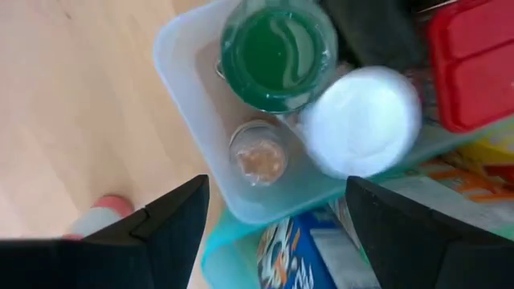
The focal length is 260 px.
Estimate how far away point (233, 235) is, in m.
0.17
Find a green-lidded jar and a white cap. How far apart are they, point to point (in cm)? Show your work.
Green-lidded jar: at (279, 39), depth ≈ 9.5 cm
White cap: at (361, 121), depth ≈ 10.4 cm
Gap across the image ≈ 4.5 cm
Depth gap = 10.4 - 9.5 = 0.9 cm
Distance = √(gap across the image² + depth gap²) = √(4.5² + 0.9²) = 4.6 cm
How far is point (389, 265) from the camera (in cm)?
7.8
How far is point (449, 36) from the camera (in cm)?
12.3
